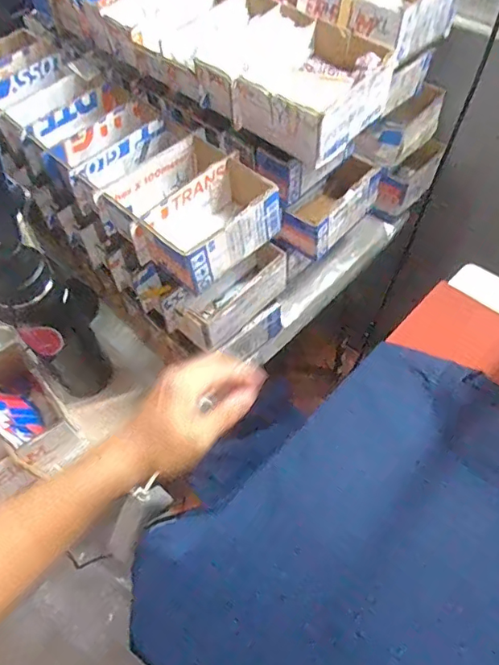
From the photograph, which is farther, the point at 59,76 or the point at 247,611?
the point at 59,76

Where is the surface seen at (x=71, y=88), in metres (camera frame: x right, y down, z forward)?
(-0.279, -0.382, 0.785)

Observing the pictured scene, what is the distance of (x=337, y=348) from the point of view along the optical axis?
3.336ft

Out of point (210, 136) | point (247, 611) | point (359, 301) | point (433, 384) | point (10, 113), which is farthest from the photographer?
point (359, 301)

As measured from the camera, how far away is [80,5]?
751mm

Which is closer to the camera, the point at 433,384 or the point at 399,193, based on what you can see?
the point at 433,384

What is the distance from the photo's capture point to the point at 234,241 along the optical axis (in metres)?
0.61

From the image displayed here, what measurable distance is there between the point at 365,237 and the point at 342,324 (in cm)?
20.1

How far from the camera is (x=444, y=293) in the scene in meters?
0.65

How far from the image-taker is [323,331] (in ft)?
3.27

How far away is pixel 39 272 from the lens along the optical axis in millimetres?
547

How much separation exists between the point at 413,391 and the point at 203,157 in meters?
0.42

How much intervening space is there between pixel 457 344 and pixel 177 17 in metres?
0.61

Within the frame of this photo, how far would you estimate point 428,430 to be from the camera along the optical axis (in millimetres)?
517

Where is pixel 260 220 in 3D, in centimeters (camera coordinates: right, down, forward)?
(1.3, -13.8, 62.2)

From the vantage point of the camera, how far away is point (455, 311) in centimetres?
63.8

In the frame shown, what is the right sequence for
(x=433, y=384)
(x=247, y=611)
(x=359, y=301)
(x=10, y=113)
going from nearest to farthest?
(x=247, y=611) → (x=433, y=384) → (x=10, y=113) → (x=359, y=301)

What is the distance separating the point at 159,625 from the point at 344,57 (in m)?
0.71

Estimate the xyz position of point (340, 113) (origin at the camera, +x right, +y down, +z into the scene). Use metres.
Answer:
(0.107, -0.259, 0.595)

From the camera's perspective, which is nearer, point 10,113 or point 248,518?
point 248,518

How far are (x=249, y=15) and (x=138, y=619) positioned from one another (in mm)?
775

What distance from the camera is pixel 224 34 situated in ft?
2.31

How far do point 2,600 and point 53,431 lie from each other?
11.93 inches
